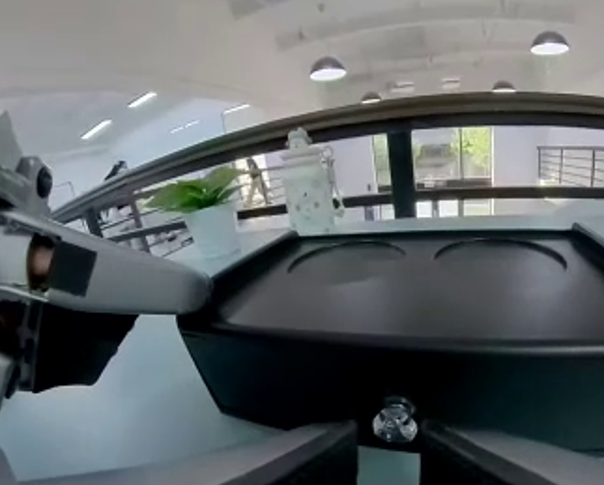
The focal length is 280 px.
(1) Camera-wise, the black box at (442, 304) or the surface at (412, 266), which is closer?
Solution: The black box at (442, 304)
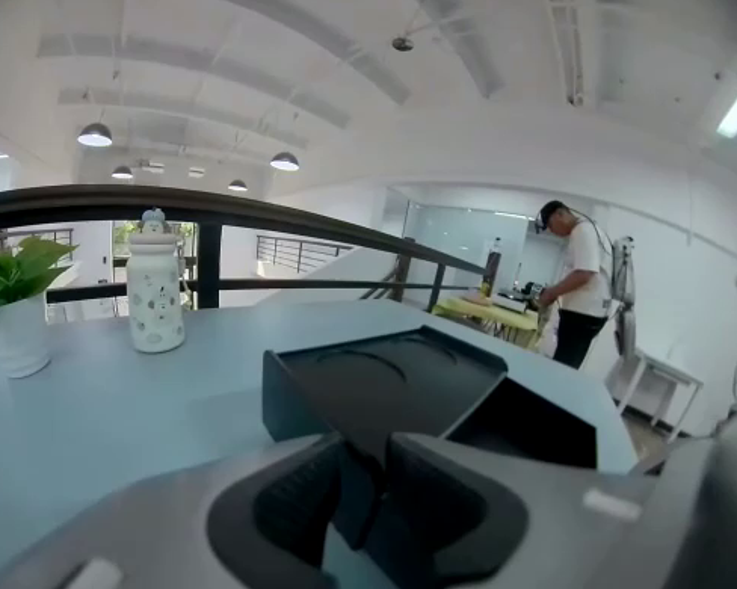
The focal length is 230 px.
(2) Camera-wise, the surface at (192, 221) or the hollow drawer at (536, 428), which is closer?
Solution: The hollow drawer at (536, 428)
